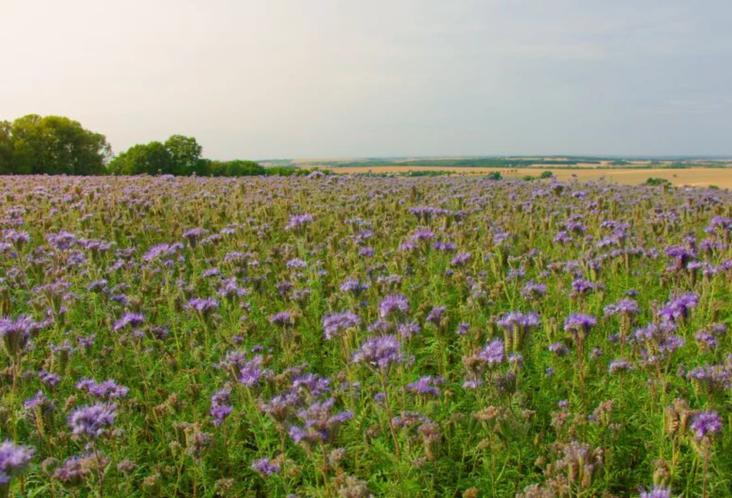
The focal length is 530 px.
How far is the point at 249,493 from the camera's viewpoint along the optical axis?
130 inches

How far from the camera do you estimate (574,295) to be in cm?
462

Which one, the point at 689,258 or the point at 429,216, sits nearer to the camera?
the point at 689,258

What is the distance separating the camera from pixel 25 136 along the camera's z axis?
5125 centimetres

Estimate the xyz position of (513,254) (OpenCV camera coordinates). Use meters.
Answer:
(1.98, 0.07, 7.11)

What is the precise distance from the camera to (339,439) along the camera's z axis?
361 cm

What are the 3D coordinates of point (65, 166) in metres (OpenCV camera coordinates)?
(-28.63, -7.91, 50.47)

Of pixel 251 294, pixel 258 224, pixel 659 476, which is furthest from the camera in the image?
pixel 258 224

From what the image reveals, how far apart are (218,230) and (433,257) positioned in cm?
392

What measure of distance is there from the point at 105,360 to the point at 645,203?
10.3m

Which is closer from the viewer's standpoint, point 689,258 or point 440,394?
point 440,394

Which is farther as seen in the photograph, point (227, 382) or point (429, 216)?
point (429, 216)

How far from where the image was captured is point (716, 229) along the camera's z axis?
6562mm

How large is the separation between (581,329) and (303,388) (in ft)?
6.43

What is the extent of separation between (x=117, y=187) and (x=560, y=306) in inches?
475

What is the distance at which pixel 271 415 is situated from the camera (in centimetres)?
285

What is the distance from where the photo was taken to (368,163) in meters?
65.4

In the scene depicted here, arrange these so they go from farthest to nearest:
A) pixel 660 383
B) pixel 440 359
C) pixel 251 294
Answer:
pixel 251 294 → pixel 440 359 → pixel 660 383

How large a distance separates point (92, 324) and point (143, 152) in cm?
3948

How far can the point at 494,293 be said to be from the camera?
207 inches

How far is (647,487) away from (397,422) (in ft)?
5.03

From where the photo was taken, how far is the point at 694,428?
263cm

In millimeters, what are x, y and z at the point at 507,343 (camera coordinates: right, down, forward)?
(953, 635, 3553)
